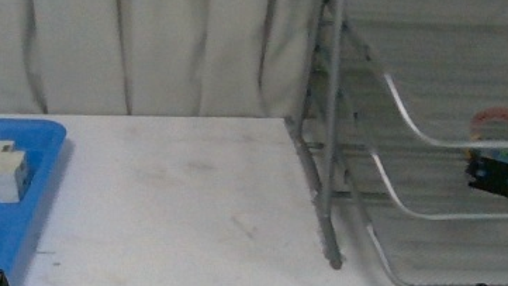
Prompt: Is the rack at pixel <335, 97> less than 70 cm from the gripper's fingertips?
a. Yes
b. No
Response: a

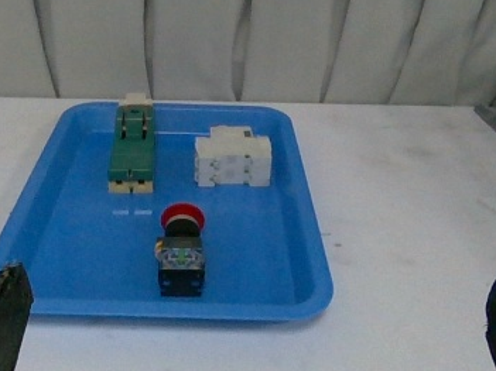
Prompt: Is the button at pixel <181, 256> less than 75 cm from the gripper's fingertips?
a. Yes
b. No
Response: a

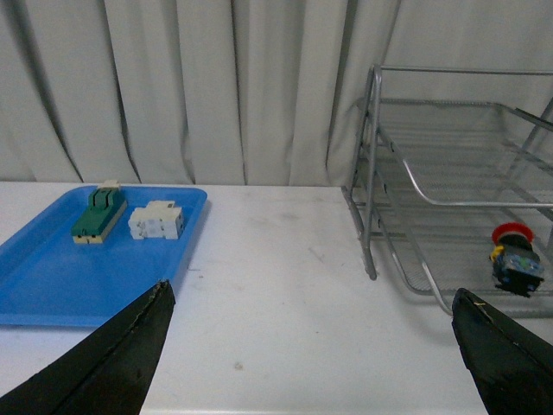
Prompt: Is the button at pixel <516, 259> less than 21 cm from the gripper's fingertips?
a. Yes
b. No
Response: b

